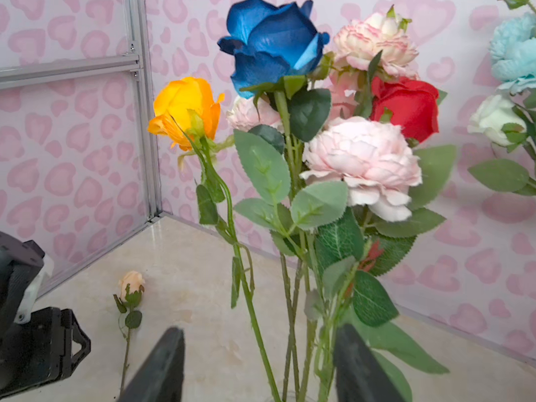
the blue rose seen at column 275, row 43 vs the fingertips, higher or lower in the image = higher
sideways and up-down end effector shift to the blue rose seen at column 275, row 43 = right 1.3 centimetres, up 5.3 centimetres
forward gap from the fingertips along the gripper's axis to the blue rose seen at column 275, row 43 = 14.4 centimetres
